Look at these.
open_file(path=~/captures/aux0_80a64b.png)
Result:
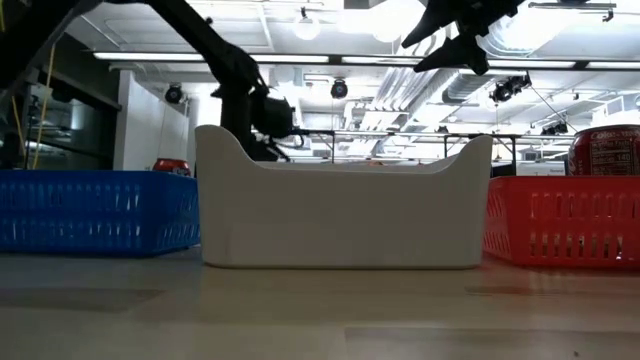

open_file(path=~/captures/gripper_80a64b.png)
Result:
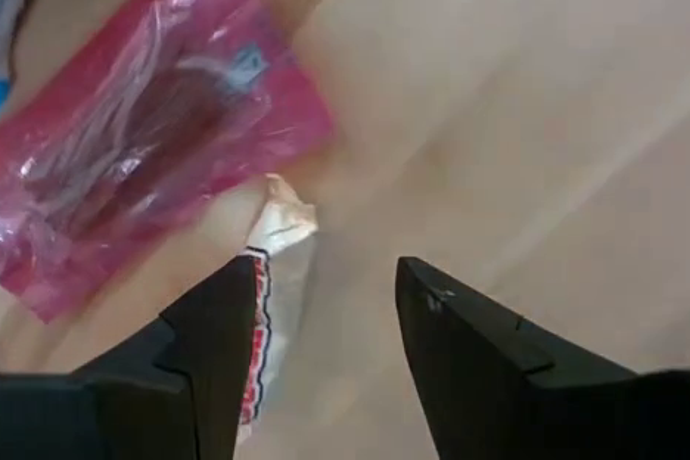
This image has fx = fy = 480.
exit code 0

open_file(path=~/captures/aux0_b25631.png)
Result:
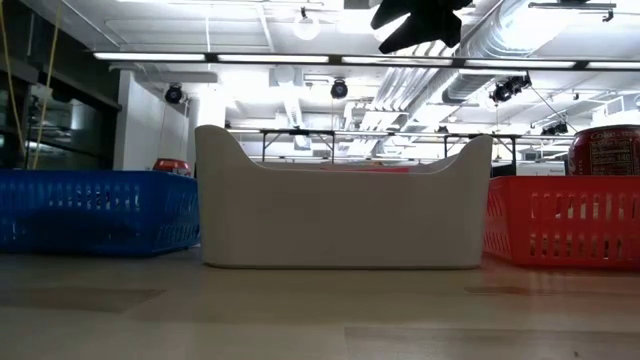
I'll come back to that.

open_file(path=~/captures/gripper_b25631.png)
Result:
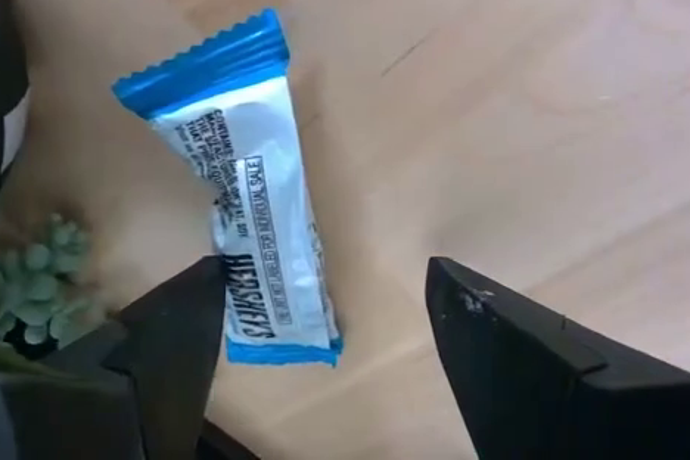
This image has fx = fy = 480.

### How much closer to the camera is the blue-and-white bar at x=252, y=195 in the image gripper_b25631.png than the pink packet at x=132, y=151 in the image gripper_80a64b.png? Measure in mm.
27 mm

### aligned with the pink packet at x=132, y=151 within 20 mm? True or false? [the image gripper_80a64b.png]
false

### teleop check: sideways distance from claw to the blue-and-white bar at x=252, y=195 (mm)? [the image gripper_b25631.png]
left by 17 mm

